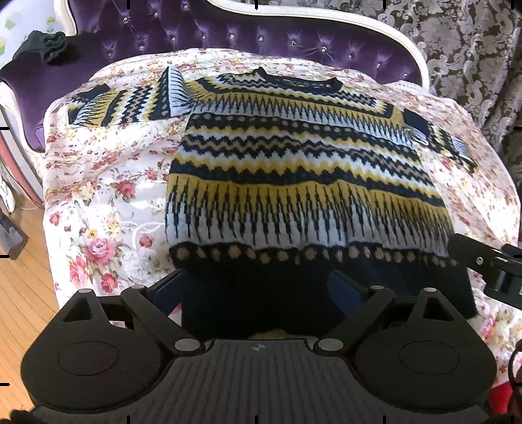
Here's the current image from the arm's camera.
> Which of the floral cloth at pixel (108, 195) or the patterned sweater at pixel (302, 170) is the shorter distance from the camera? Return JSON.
{"answer": "floral cloth"}
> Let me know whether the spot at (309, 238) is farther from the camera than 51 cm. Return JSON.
{"answer": false}
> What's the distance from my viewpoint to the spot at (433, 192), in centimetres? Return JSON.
{"answer_cm": 28.6}
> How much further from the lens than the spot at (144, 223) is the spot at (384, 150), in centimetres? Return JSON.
{"answer_cm": 12.5}
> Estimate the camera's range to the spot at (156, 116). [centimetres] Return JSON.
{"answer_cm": 34.3}
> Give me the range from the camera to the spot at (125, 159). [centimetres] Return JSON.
{"answer_cm": 24.2}
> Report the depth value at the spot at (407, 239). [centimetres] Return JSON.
{"answer_cm": 22.4}
